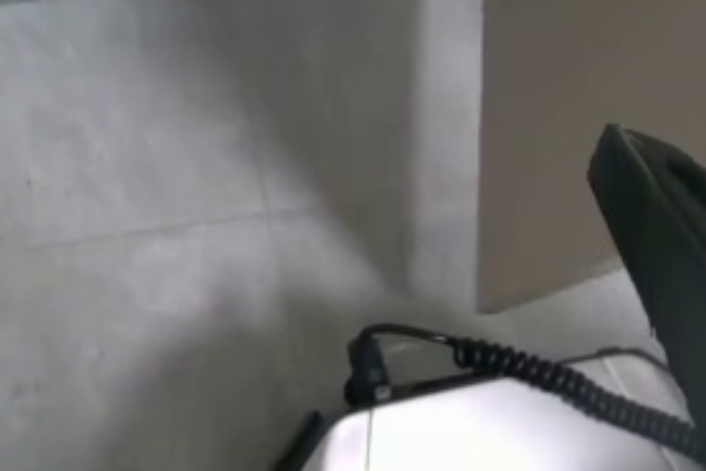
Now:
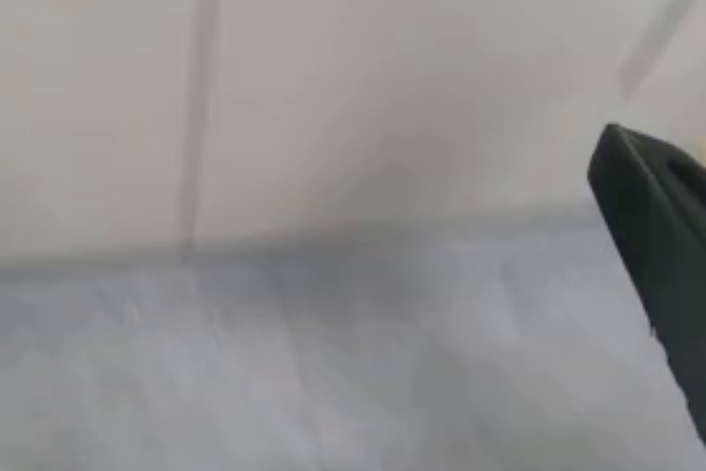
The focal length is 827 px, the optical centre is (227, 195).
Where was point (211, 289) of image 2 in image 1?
[150, 26]
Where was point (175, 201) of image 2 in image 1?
out of view
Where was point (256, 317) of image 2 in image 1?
[200, 56]
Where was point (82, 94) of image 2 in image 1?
out of view
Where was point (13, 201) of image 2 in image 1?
out of view
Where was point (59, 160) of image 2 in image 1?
out of view
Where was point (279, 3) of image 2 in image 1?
out of view
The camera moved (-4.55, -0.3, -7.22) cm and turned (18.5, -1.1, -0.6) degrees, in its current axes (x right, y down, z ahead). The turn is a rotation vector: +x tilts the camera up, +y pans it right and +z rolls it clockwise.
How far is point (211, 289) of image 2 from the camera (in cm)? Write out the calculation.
Match in image 1: (150, 26)
Lens distortion: small
Corrected for the turn = (150, 26) rotated by (-18.5, 1.1, 0.6) degrees = (167, 295)
Disparity in x = 167 − 211 = -44 px
Pixels from centre = 167 − 227 = -60 px
Depth = (focal length × move right − pixels from centre × move ahead) / disparity = (827 × (-4.55) − (-60) × (-7.22)) / (-44) = (-3762.85 − 433.2) / (-44) = -4196.05 / (-44) = 95.4 cm
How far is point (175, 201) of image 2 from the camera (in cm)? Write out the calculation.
Match in image 1: out of view, so can't triangulate
Depth by eye ≈ 81.1 cm
